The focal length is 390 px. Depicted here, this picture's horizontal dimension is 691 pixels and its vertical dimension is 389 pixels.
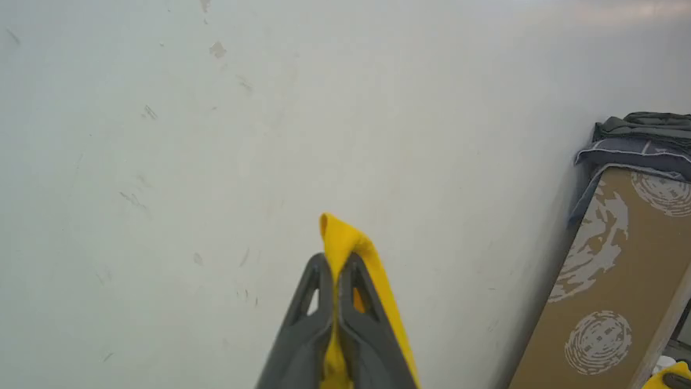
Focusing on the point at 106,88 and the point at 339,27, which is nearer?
the point at 106,88

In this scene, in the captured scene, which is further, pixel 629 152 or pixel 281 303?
pixel 629 152

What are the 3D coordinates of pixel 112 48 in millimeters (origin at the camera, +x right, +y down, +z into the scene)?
(-225, -141, 373)

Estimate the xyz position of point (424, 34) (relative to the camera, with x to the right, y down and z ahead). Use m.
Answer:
(0.119, -0.243, 0.594)

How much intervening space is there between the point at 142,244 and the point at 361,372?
44.0cm

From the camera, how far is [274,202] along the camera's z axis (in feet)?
1.726

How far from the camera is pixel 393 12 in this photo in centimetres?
55.0

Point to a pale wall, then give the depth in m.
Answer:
(83, 132), 0.377 m

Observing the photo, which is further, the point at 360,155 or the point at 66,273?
the point at 360,155

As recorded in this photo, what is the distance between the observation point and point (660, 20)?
1.056 meters

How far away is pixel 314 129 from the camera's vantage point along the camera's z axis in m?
0.529

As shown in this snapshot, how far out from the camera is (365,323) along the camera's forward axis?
0.077 meters

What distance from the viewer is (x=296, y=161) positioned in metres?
0.528

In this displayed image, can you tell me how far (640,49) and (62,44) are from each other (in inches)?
50.53

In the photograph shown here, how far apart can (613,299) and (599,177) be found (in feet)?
1.021

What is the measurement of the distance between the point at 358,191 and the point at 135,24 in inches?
14.09

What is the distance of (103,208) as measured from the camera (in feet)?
1.332

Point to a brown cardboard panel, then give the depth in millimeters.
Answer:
(616,296), 907 millimeters

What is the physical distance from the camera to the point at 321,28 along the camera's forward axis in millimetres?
496
